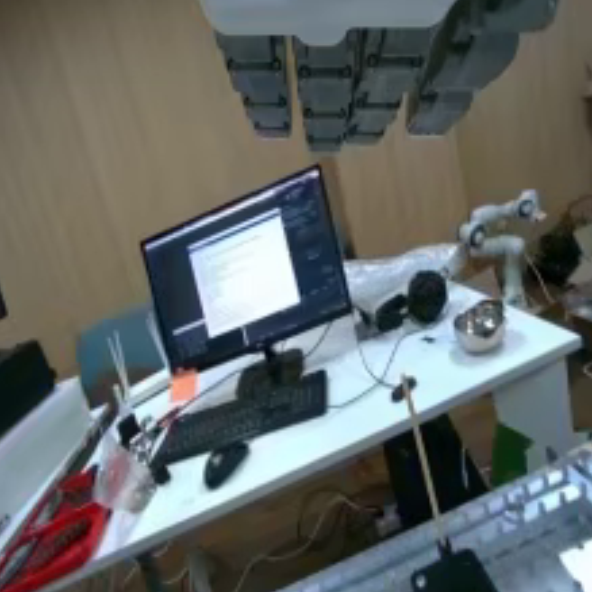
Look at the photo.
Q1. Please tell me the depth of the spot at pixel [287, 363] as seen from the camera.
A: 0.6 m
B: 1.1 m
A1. B

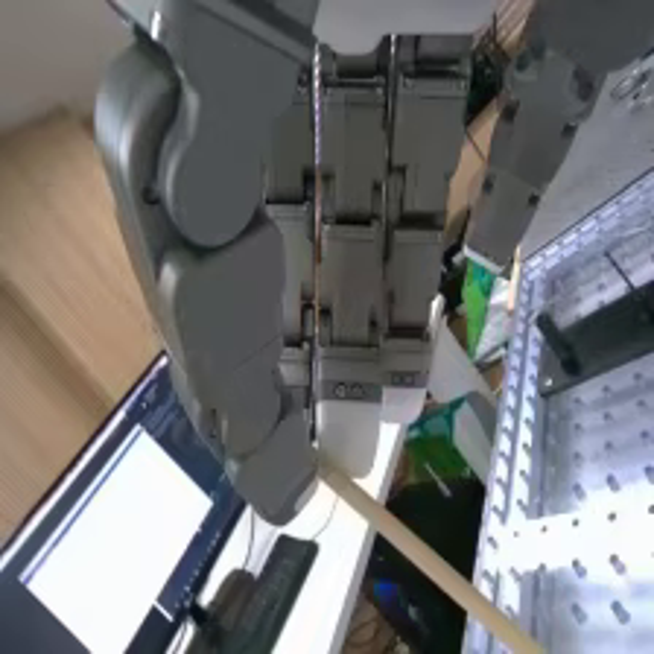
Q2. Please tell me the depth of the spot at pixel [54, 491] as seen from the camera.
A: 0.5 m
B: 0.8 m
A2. B

